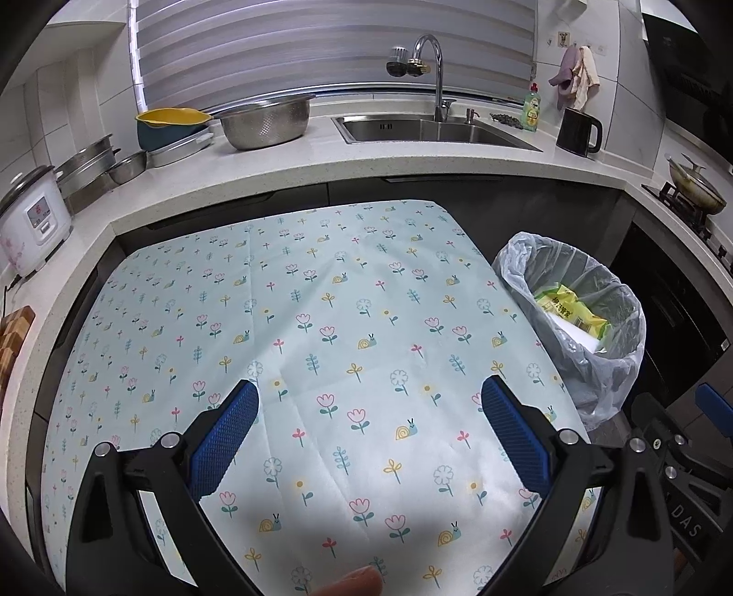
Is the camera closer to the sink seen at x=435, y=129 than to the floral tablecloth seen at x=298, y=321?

No.

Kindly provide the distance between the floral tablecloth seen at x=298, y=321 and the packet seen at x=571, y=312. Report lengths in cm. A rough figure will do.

Approx. 42 centimeters.

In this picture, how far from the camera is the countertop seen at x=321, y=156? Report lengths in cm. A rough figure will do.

Approx. 50 centimeters.

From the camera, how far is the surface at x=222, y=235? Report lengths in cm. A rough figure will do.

Approx. 44 centimeters.

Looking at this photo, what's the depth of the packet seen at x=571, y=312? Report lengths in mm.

Approx. 379 millimeters.

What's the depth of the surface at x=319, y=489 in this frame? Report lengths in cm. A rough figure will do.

Approx. 18 centimeters.

